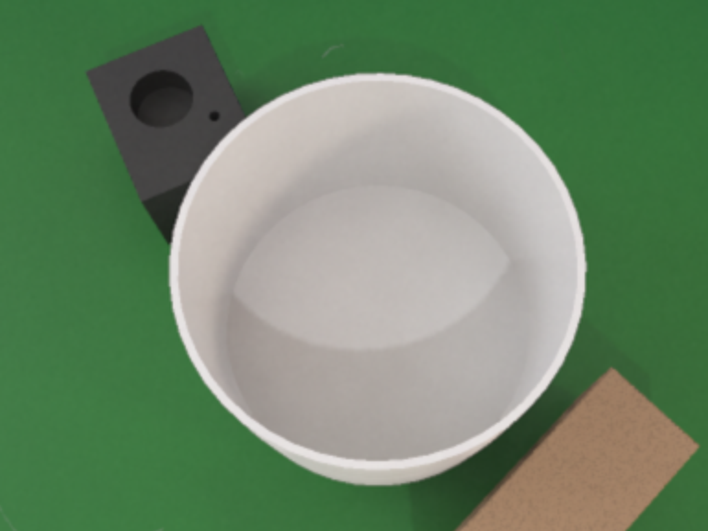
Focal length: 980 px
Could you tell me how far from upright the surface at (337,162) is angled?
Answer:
around 2°
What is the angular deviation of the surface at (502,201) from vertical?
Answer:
around 2°
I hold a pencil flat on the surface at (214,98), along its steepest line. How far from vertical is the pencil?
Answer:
around 90°
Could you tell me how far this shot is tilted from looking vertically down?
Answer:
around 18°
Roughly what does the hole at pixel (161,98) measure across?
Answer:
around 3 cm
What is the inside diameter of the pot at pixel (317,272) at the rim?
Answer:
around 16 cm
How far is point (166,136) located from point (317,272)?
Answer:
around 10 cm
